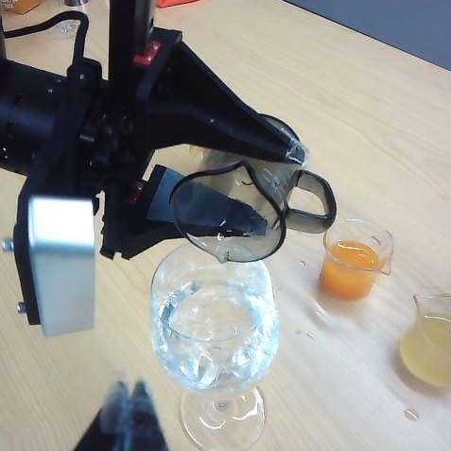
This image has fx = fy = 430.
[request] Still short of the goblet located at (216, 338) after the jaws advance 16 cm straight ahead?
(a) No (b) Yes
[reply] a
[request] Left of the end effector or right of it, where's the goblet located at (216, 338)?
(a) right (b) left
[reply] a
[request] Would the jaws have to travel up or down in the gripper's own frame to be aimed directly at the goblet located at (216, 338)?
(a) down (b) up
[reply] a
